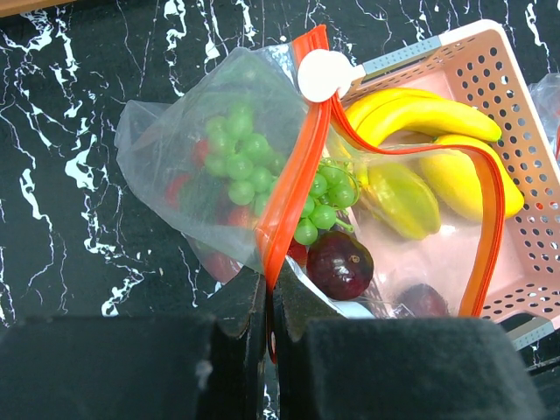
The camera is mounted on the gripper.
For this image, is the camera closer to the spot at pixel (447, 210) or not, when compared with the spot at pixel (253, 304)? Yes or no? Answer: no
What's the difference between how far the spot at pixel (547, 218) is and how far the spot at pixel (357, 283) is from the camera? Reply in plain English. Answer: Something like 116 mm.
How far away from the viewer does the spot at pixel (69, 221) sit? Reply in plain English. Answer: I'd estimate 349 mm.
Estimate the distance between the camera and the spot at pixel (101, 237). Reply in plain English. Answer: Roughly 353 mm from the viewpoint.
